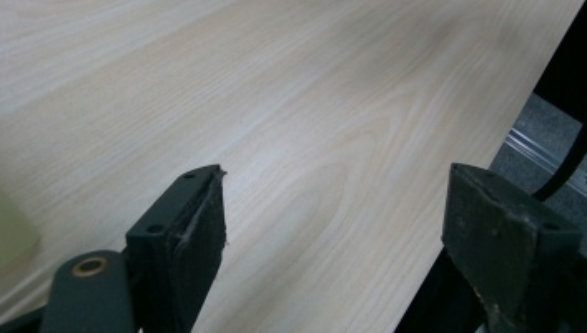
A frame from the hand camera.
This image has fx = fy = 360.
**Question:** Answer this for the image: point (351,178) closer to the camera than point (82,2)?
1. Yes 2. No
**Answer:** 1.

**Question:** Answer this for the image: point (235,105) closer to the camera than point (343,238)?
1. Yes 2. No
**Answer:** 2.

**Question:** Answer this for the image: point (336,243) closer to the camera than point (105,270)?
1. Yes 2. No
**Answer:** 2.

**Question:** Report the depth value at point (20,79).
1. 18 cm 2. 10 cm
**Answer:** 1.

**Question:** If you measured straight from point (235,105) to point (20,79) with a ruler, what would you get?
1. 18 cm 2. 6 cm 3. 10 cm 4. 3 cm
**Answer:** 3.

